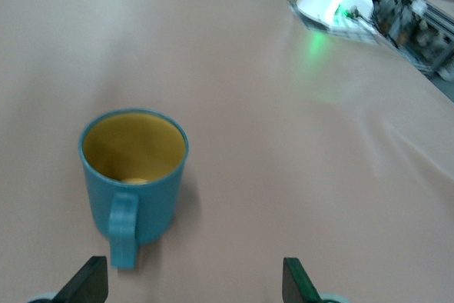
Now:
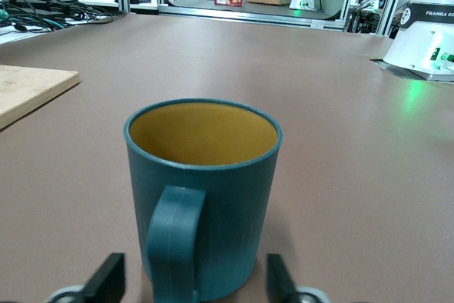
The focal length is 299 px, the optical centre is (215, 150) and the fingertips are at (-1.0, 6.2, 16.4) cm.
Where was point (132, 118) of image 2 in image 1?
[83, 133]
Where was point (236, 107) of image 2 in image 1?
[157, 117]
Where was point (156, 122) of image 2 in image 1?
[100, 132]
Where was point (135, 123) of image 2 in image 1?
[86, 137]
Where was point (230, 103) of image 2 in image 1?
[154, 114]
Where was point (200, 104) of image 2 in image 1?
[131, 115]
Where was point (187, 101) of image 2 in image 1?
[122, 112]
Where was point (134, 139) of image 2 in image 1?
[86, 155]
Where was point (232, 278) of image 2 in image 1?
[157, 228]
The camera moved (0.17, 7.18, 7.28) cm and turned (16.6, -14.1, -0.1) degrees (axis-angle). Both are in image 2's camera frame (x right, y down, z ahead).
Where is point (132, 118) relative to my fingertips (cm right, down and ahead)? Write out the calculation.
Same point in image 1: (83, 133)
Lens distortion: small
Corrected for the turn = (83, 133) rotated by (-16.6, 14.1, 0.1) degrees = (162, 219)
Shift in y = 219 − 118 = 101 px
Pixels from centre = 219 − 150 = 69 px
Depth = (focal length × move down − pixels from centre × move ahead) / shift = (299 × 7.18 − 69 × 7.28) / 101 = (2146.82 − 502.32) / 101 = 1644.5 / 101 = 16.3 cm
Right of the camera = (x − centre x) × depth / focal length = (132 − 215) × 16.3 / 299 = -4.5 cm
Down from the camera = (y − centre y) × depth / focal length = (118 − 150) × 16.3 / 299 = -1.7 cm
Offset = (right, down, depth) − fingertips = (-4.5, -1.7, 16.3) − (-1.0, 6.2, 16.4) = (-3.5, -7.9, -0.1) cm
Between the fingers? no
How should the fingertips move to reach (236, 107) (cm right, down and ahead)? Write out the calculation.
Same point in image 1: (157, 117)
Lens distortion: small
Corrected for the turn = (157, 117) rotated by (-16.6, 14.1, 0.1) degrees = (232, 205)
Shift in y = 205 − 107 = 98 px
Pixels from centre = 205 − 150 = 55 px
Depth = (focal length × move down − pixels from centre × move ahead) / shift = (299 × 7.18 − 55 × 7.28) / 98 = (2146.82 − 400.4) / 98 = 1746.42 / 98 = 17.8 cm
Right of the camera = (x − centre x) × depth / focal length = (236 − 215) × 17.8 / 299 = 1.3 cm
Down from the camera = (y − centre y) × depth / focal length = (107 − 150) × 17.8 / 299 = -2.6 cm
Offset = (right, down, depth) − fingertips = (1.3, -2.6, 17.8) − (-1.0, 6.2, 16.4) = (2.3, -8.8, 1.4) cm
Between the fingers? no
